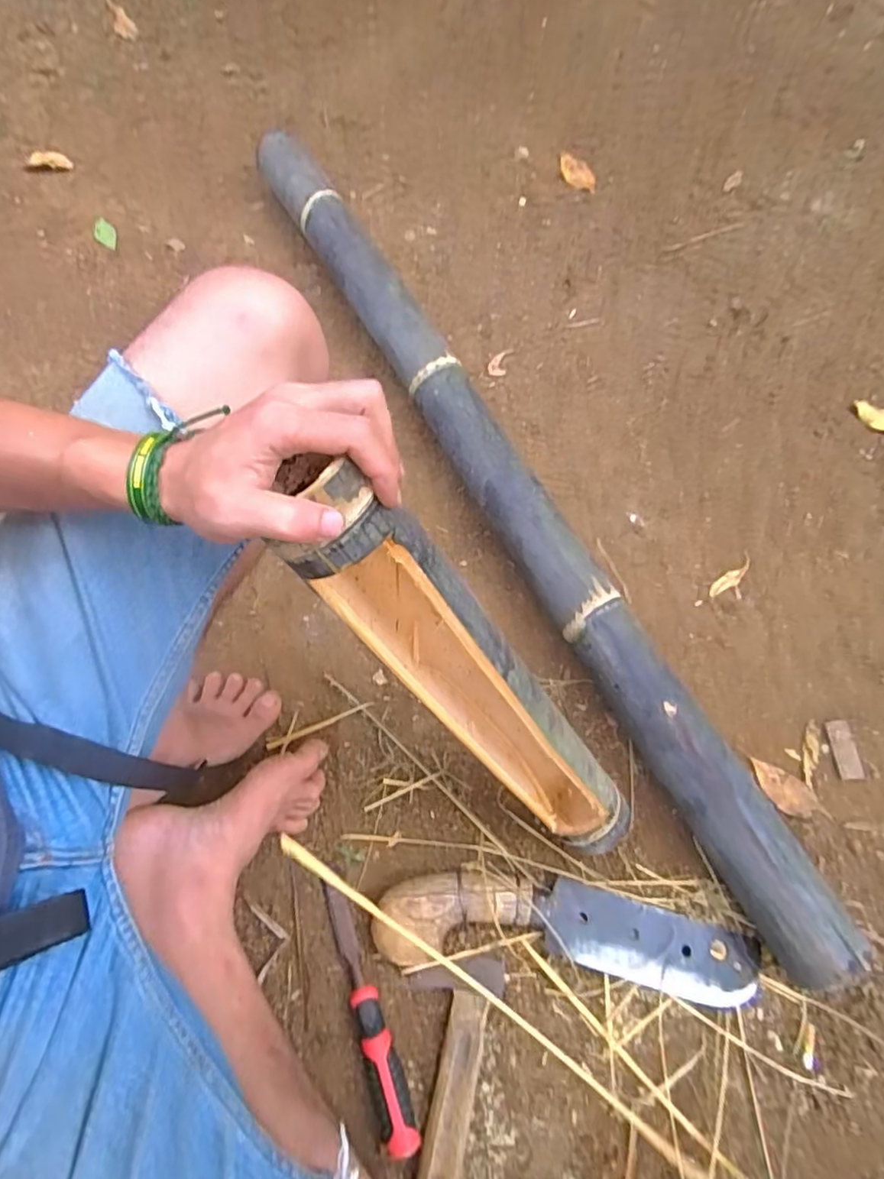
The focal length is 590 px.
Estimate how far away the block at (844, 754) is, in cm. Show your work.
Opposite edges: (835, 719), (855, 781)
Real size ≈ 7.5 cm
Size in pixels = sqrt((855 - 835)^2 + (781 - 719)^2) = 65 px
Distance from the camera = focal length * real size / size in pixels = 590 * 7.5 / 65 = 68.1 cm
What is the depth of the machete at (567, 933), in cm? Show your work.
Opposite edges: (370, 921), (754, 958)
Real size ≈ 37.5 cm
Size in pixels = sqrt((754 - 370)^2 + (958 - 921)^2) = 386 px
Distance from the camera = focal length * real size / size in pixels = 590 * 37.5 / 386 = 57.3 cm
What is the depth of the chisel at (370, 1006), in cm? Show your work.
Opposite edges: (339, 892), (406, 1161)
Real size ≈ 26.0 cm
Size in pixels = sqrt((406 - 339)^2 + (1161 - 892)^2) = 277 px
Distance from the camera = focal length * real size / size in pixels = 590 * 26.0 / 277 = 55.4 cm
